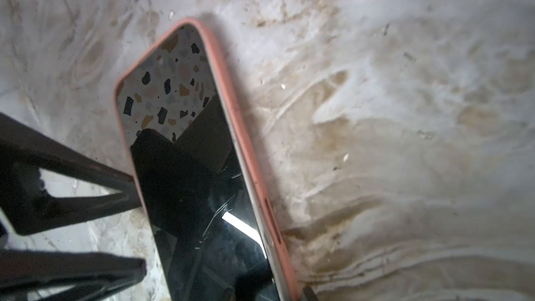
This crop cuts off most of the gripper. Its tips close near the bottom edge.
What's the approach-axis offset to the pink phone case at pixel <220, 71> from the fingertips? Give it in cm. 4.2
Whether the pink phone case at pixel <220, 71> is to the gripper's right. No
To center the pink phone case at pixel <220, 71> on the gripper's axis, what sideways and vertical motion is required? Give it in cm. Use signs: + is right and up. -2.0, 8.7
